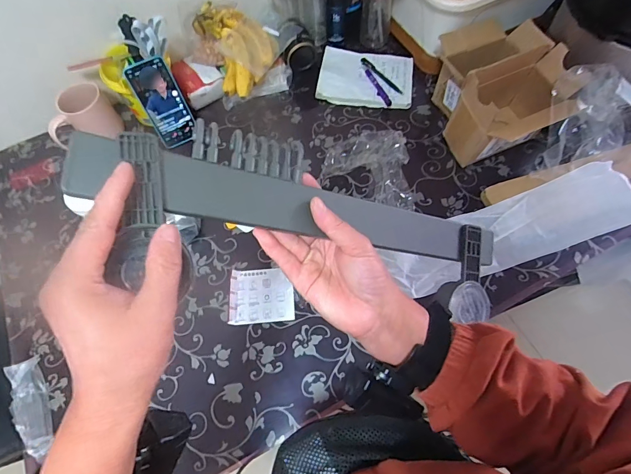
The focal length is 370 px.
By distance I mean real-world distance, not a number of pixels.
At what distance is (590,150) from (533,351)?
87.9 cm

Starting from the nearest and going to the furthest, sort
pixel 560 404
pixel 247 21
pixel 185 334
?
pixel 560 404 → pixel 185 334 → pixel 247 21

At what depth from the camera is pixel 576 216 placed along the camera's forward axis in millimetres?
619

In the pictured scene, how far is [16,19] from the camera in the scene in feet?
2.48

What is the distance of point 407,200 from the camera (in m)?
0.67

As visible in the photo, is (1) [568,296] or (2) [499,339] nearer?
(2) [499,339]

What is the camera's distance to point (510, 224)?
631 mm

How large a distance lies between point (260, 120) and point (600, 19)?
62.8 centimetres

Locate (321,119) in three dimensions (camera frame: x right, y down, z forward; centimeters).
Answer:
(1.3, -25.7, 80.5)

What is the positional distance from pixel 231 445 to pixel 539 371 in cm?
44.5

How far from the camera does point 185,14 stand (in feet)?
2.45

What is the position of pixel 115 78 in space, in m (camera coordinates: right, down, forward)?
(-0.405, -0.320, 0.746)

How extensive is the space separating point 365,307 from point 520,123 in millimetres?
542

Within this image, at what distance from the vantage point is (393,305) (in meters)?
0.30

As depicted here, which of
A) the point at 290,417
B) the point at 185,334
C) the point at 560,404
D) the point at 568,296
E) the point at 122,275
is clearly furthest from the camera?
the point at 568,296

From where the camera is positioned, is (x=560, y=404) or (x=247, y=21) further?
(x=247, y=21)

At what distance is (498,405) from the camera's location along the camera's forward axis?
285 mm

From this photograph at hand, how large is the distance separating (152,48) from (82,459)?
0.72 m

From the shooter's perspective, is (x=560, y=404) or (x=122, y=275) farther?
(x=560, y=404)

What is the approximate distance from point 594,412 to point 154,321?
0.31 meters

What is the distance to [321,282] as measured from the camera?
311mm

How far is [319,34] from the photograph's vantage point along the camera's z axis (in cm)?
91.0

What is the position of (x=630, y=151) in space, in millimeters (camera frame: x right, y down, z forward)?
(547, -148, 642)
